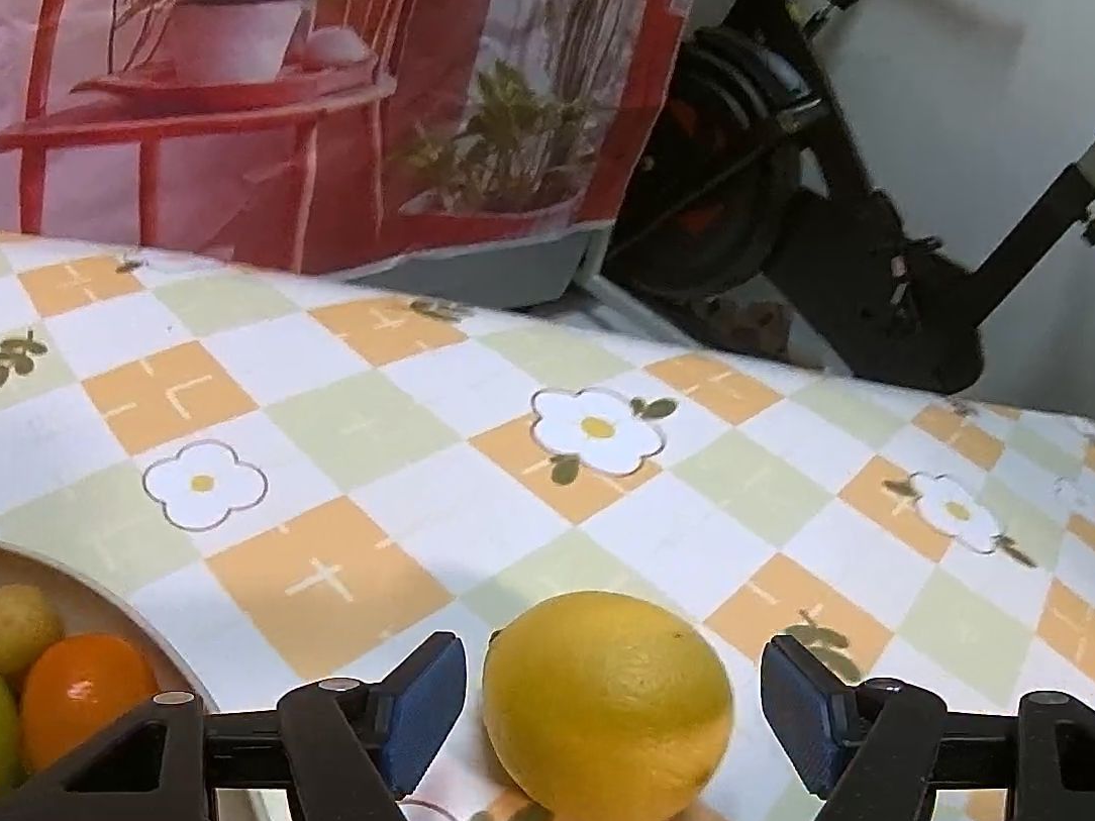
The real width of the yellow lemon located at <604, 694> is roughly 0.058 meters.
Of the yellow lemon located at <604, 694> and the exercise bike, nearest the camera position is the yellow lemon.
